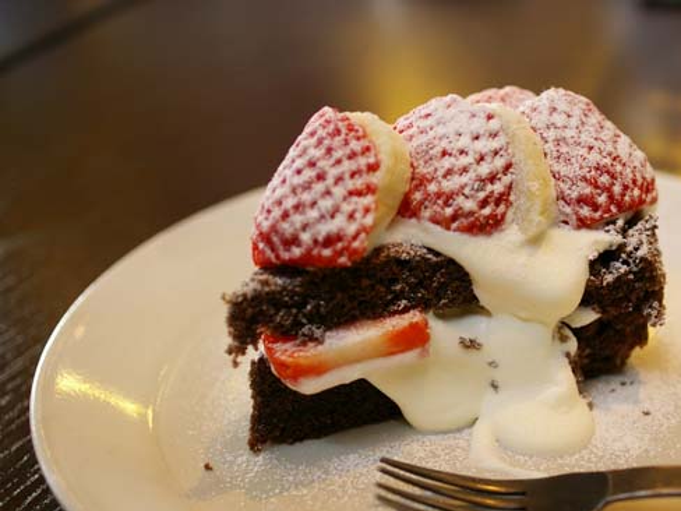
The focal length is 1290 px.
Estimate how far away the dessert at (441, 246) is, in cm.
35.9
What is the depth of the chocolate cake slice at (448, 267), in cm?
35.9
